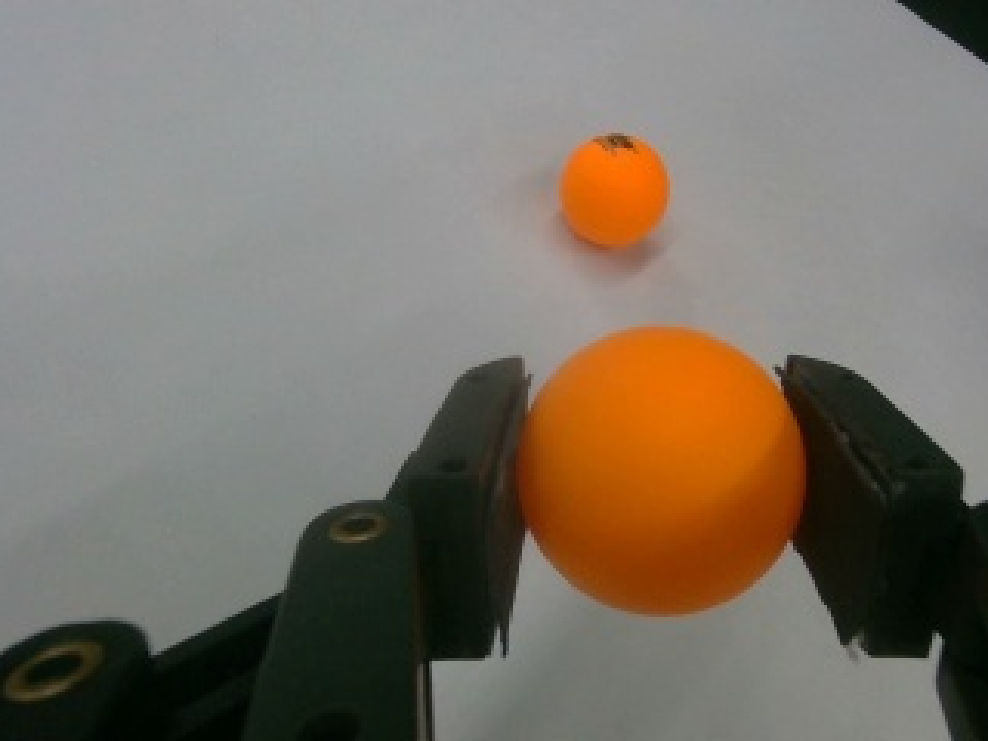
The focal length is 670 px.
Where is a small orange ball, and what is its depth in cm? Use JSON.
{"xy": [662, 467], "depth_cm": 7.0}
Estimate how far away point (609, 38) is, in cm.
33.9
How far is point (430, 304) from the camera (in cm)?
22.5
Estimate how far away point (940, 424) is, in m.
0.26
